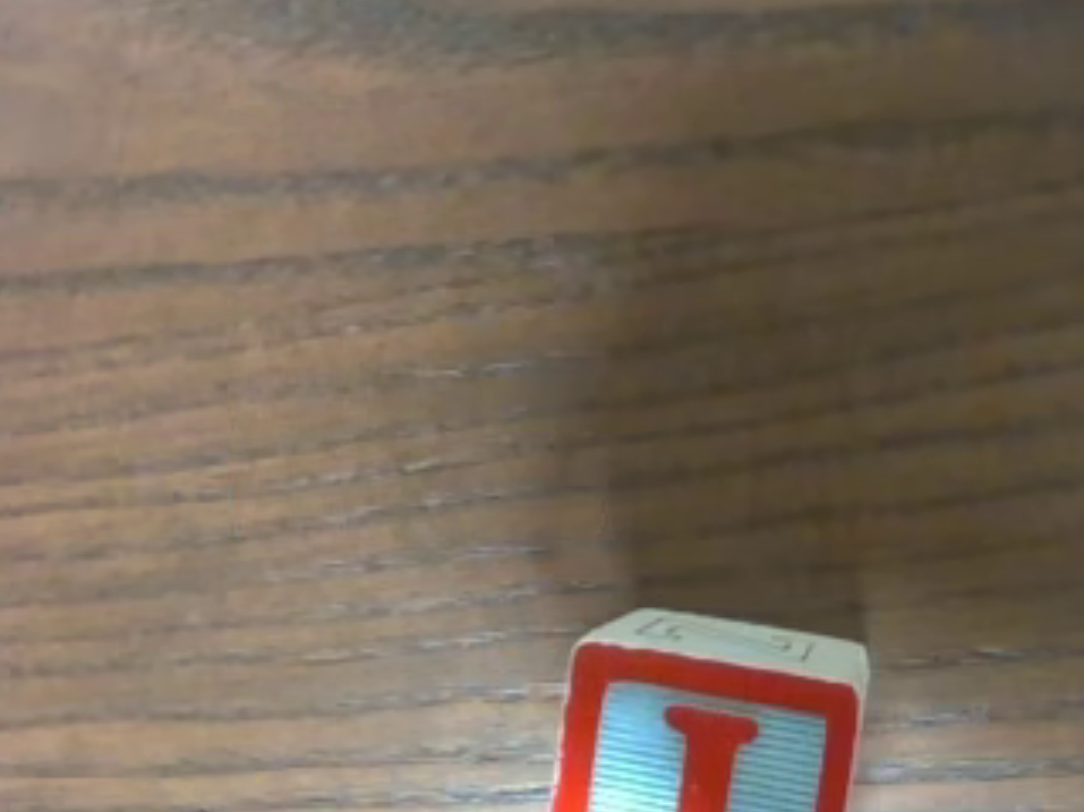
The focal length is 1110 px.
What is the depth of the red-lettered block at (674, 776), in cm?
10.8
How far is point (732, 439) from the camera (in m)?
0.14
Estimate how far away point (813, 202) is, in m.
0.14
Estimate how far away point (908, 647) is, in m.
0.14
